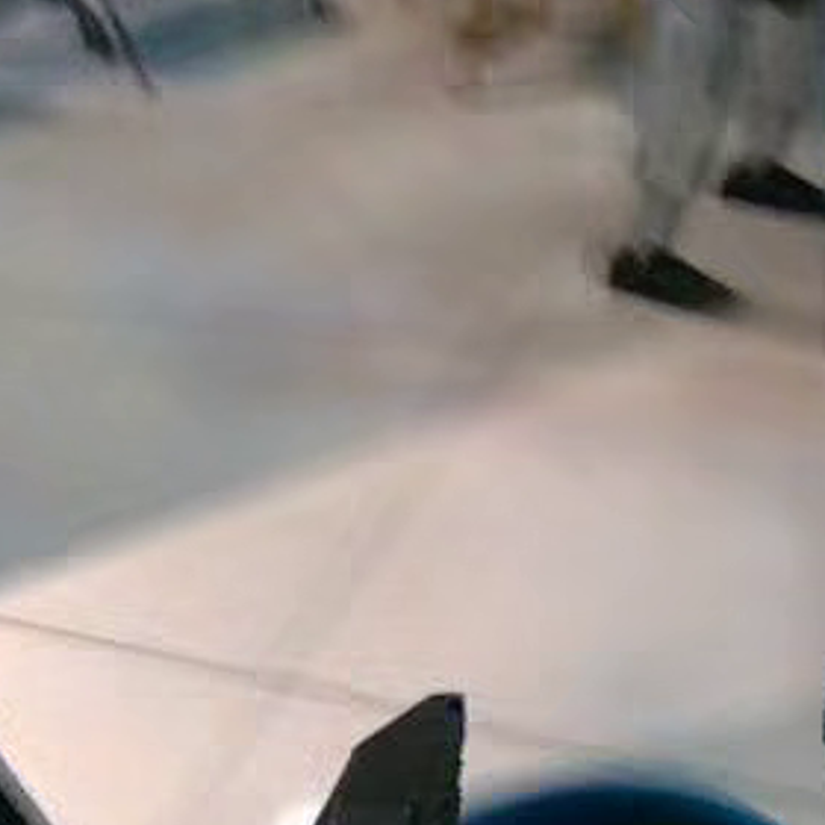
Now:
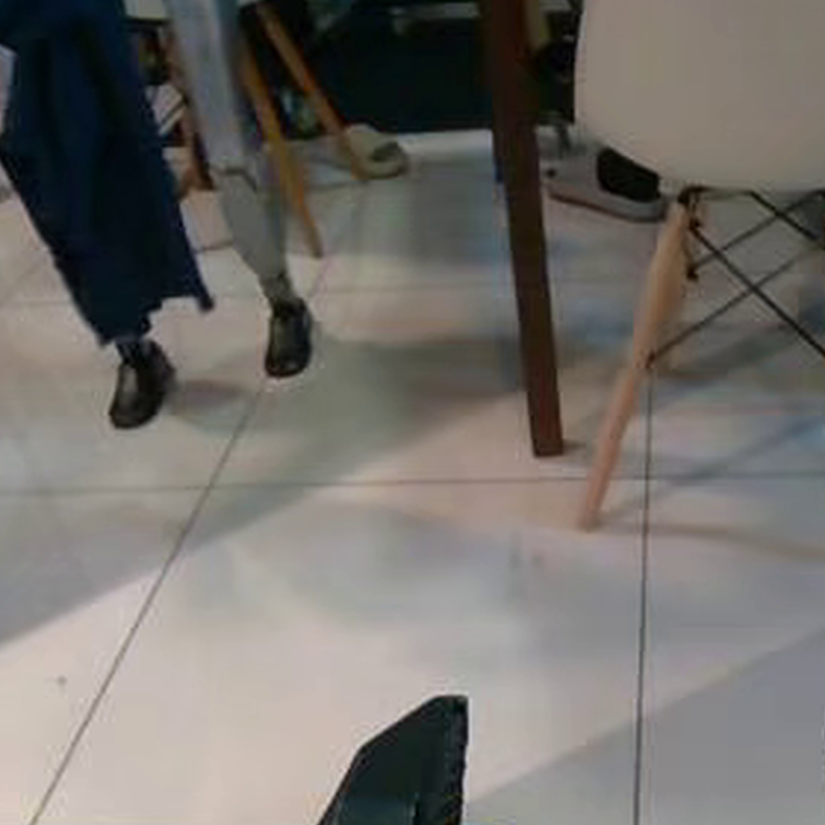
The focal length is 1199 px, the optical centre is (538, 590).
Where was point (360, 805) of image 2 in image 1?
on the gripper
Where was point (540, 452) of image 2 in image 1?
out of view
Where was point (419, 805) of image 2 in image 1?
on the gripper
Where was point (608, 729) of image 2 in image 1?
out of view
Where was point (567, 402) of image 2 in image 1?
out of view
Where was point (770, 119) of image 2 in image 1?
out of view
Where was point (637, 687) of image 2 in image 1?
out of view
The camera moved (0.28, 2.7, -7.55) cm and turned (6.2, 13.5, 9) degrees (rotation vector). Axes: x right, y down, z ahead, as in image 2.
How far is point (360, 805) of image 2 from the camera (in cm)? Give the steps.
In image 1: it moves with the camera, so can't triangulate
Depth by eye ≈ 8.5 cm
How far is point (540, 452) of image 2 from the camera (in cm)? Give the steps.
In image 1: out of view, so can't triangulate
Depth by eye ≈ 142.3 cm
